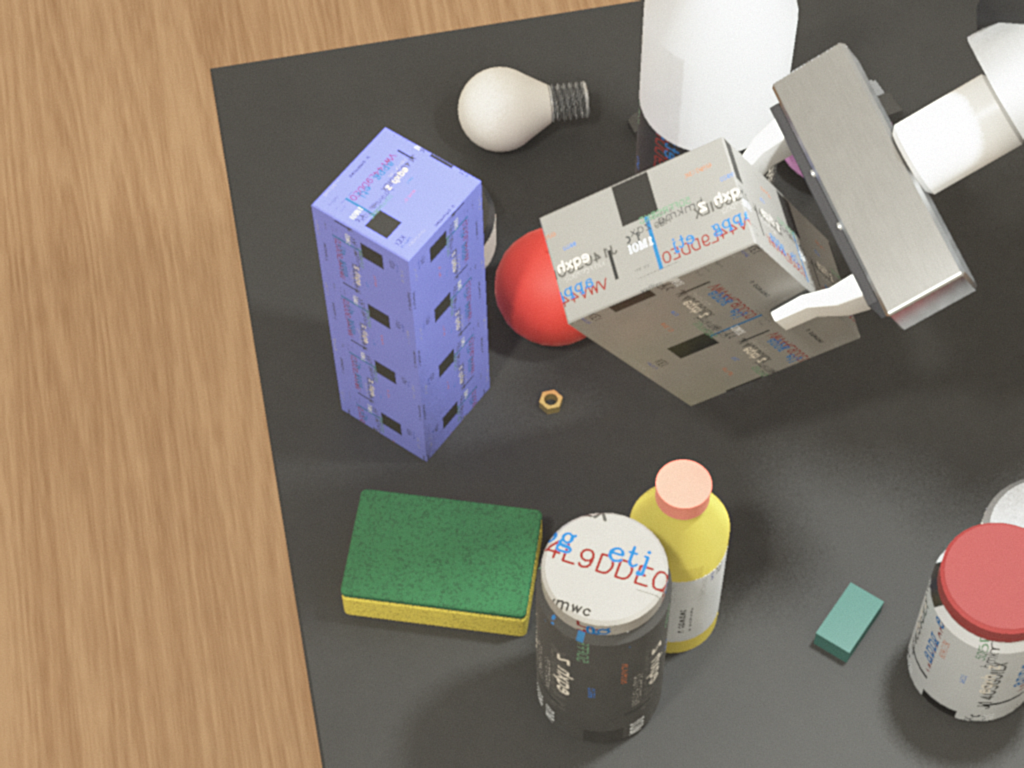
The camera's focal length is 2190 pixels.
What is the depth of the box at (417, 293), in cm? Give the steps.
Real span ≈ 9.6 cm
Endpoints: (325, 297), (485, 291)
Span in the image = √((485 − 325)² + (297 − 291)²) = 160 px
Distance = focal length × real span ÷ span in the image = 2190 × 9.6 ÷ 160 = 131.4 cm
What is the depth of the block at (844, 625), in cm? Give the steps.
Real span ≈ 4.3 cm
Endpoints: (828, 651), (867, 593)
Span in the image = √((867 − 828)² + (651 − 593)²) = 70 px
Distance = focal length × real span ÷ span in the image = 2190 × 4.3 ÷ 70 = 134.5 cm
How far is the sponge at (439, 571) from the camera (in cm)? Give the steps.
Real span ≈ 7.6 cm
Endpoints: (433, 624), (449, 499)
Span in the image = √((449 − 433)² + (624 − 499)²) = 126 px
Distance = focal length × real span ÷ span in the image = 2190 × 7.6 ÷ 126 = 132.1 cm
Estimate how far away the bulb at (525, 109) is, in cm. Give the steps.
Real span ≈ 8.8 cm
Endpoints: (458, 109), (588, 109)
Span in the image = 588 − 458 = 130 px
Distance = focal length × real span ÷ span in the image = 2190 × 8.8 ÷ 130 = 148.2 cm
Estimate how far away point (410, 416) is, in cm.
133.0
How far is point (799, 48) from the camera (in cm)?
154.2
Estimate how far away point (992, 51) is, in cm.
108.3
